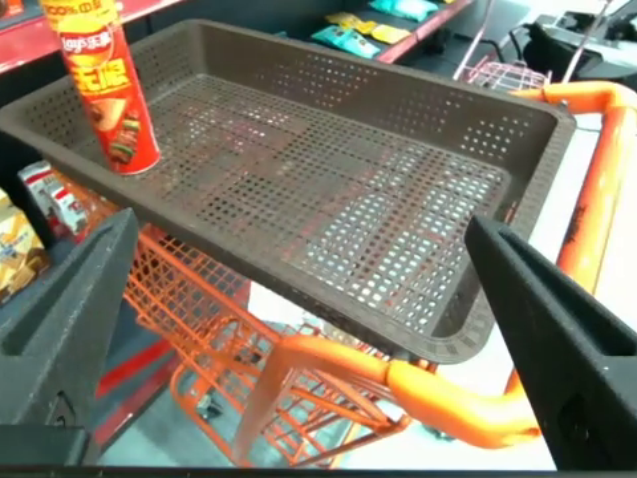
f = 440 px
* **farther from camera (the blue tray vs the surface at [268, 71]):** Not in the image
* **can pixel:** [104, 86]
